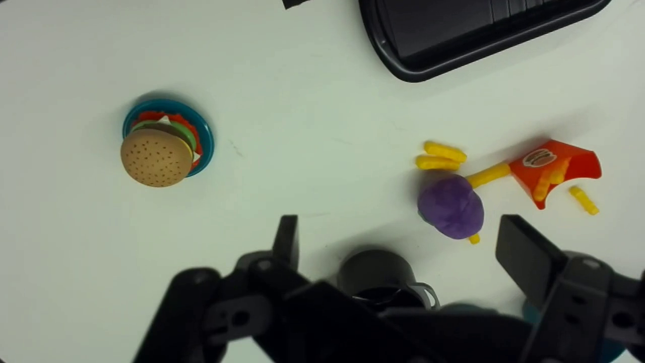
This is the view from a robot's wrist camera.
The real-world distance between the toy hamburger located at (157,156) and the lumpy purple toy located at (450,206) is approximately 32.3 centimetres.
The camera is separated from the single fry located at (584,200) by 49.6 centimetres.
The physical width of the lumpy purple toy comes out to 6.5 centimetres.
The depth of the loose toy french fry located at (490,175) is 46.7 centimetres.
